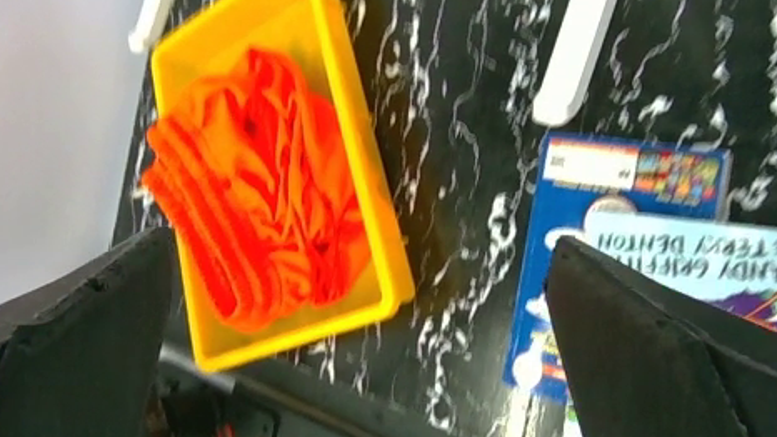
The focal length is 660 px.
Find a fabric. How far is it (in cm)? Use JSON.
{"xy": [249, 175], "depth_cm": 58.8}
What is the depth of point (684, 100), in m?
0.476
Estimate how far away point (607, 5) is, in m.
0.505
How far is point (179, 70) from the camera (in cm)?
76.8
